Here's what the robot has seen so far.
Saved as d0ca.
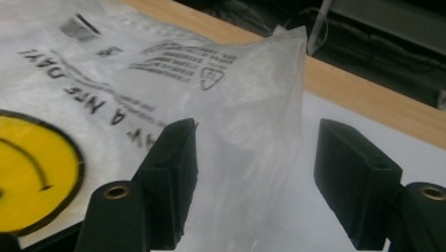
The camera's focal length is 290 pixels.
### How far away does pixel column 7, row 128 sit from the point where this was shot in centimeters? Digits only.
22.3

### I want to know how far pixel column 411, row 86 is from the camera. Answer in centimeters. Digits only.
149.7

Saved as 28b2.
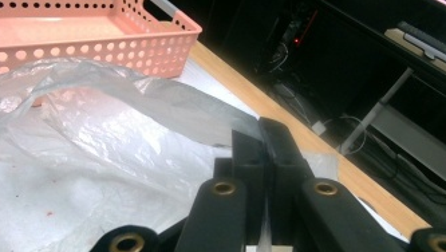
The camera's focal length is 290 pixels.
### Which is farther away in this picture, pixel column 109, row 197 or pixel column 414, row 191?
pixel column 414, row 191

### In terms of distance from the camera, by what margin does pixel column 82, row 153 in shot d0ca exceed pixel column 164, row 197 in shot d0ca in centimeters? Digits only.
13.9

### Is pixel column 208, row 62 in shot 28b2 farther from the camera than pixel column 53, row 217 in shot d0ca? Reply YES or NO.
YES

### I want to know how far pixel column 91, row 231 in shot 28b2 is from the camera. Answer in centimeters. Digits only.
24.6

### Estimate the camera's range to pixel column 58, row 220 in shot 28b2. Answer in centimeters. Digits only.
24.4

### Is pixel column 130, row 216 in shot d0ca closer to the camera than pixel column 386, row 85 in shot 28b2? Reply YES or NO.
YES

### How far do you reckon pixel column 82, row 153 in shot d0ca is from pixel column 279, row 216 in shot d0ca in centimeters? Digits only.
14.8

